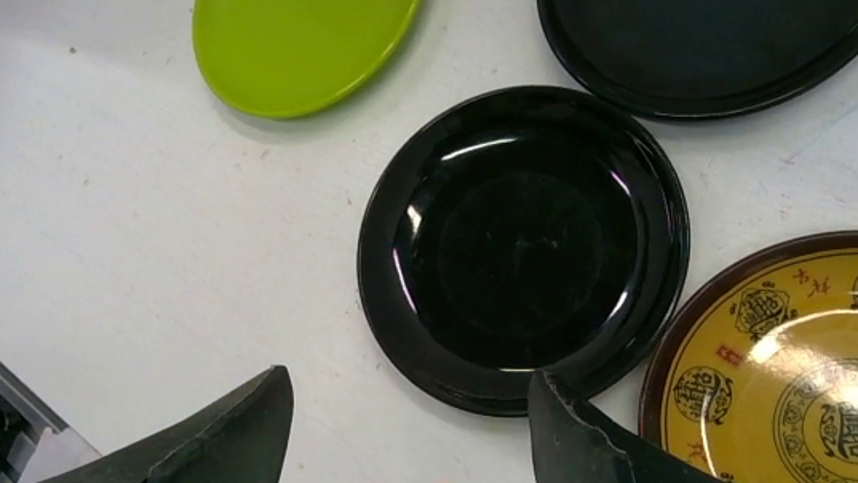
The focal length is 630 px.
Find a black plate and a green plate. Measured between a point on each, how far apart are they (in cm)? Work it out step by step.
Black plate: pixel (524, 234), depth ≈ 29.1 cm
Green plate: pixel (304, 7), depth ≈ 35.9 cm
Difference across the image ≈ 18.3 cm
Depth difference = 35.9 - 29.1 = 6.8 cm
Total distance = sqrt(difference across the image^2 + depth difference^2) = sqrt(18.3^2 + 6.8^2) = 19.5 cm
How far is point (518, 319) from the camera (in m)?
0.285
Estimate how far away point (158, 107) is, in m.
0.398
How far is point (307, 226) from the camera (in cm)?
34.1
